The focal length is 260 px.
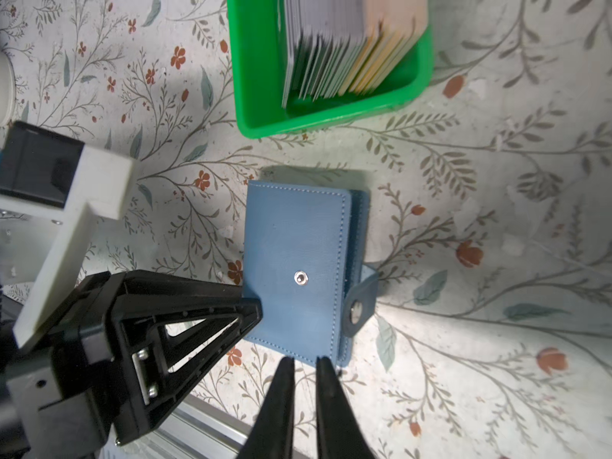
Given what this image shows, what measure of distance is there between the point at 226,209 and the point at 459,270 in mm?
160

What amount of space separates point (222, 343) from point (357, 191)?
117mm

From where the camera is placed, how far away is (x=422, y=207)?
0.141 m

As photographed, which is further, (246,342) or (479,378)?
(246,342)

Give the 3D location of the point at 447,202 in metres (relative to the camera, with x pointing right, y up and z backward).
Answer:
(0.075, 0.014, -0.136)

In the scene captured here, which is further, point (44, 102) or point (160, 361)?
point (44, 102)

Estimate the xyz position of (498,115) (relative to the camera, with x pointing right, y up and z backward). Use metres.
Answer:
(0.093, 0.052, -0.123)

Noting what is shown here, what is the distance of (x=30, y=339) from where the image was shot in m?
0.112

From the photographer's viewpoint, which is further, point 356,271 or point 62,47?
point 62,47

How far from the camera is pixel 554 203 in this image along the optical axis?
0.385 ft

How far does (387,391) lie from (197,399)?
171 millimetres

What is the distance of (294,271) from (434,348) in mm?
88

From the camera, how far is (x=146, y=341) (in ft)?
0.426

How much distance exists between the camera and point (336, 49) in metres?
0.108

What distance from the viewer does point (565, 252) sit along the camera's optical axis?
0.117m

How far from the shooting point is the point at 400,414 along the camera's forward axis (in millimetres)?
156

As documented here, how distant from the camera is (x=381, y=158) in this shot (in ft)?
0.484
